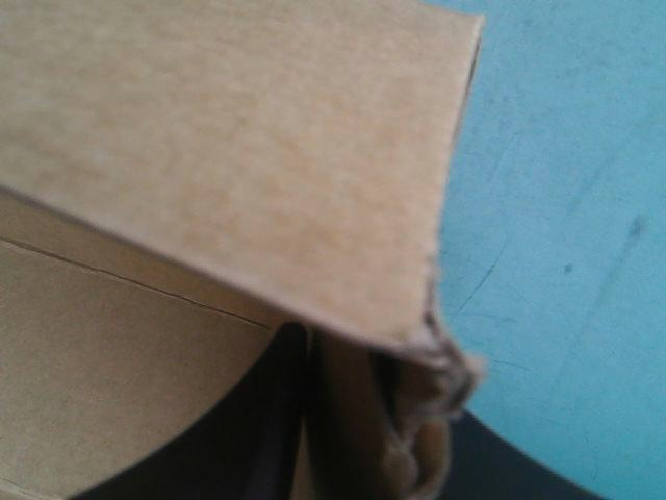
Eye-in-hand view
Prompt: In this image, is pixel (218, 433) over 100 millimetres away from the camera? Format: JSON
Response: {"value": false}

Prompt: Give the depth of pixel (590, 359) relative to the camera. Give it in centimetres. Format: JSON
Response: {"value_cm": 25.6}

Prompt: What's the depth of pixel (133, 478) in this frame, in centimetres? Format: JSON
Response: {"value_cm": 6.3}

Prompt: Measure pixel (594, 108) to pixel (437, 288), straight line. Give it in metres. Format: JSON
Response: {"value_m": 0.114}

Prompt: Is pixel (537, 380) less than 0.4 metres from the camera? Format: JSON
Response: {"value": true}

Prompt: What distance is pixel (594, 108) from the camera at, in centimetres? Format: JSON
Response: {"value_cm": 24.7}

